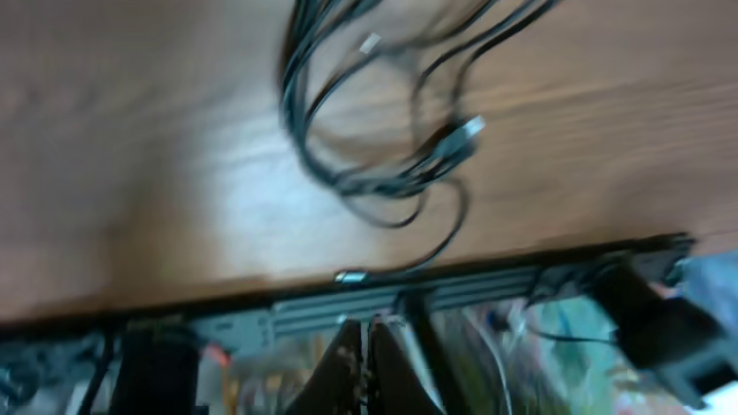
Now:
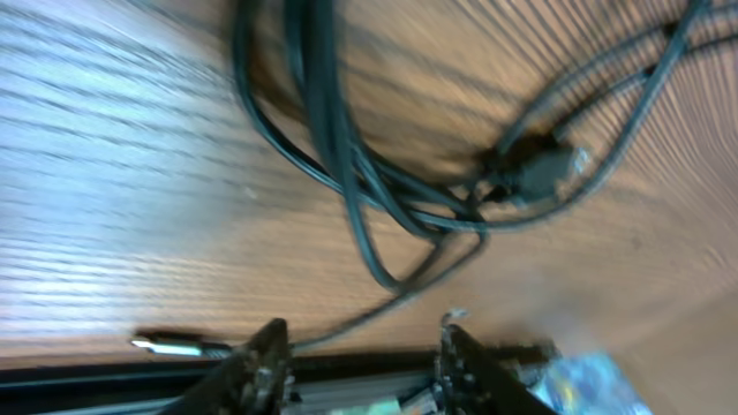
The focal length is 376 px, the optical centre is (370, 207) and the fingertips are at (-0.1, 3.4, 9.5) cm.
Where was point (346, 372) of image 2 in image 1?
[459, 274]
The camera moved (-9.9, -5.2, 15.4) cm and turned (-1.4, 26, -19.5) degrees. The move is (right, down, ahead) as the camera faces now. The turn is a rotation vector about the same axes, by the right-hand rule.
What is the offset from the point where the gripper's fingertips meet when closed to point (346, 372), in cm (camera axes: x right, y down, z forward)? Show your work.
In image 1: (459, 274)
Lens distortion: small
Without the rotation = (459, 274) rotated by (1.4, -26, 19.5) degrees = (262, 262)
Shift in y = 262 - 372 = -110 px
Pixels from centre = 262 - 207 = 55 px
Depth = (focal length · move down - pixels from centre · move ahead) / shift = (376 · (-5.2) - 55 · 15.4) / (-110) = (-1955.2 - 847) / (-110) = -2802.2 / (-110) = 25.5 cm
Right of the camera = (x - centre x) · depth / focal length = (346 - 370) · 25.5 / 376 = -1.6 cm
Down from the camera = (y - centre y) · depth / focal length = (372 - 207) · 25.5 / 376 = 11.2 cm
From the fingertips = (right, down, depth) - fingertips = (-1.6, 11.2, 25.5) - (-0.1, 3.4, 9.5) = (-1.5, 7.8, 16.0) cm
Is that point where the fingertips would close? no
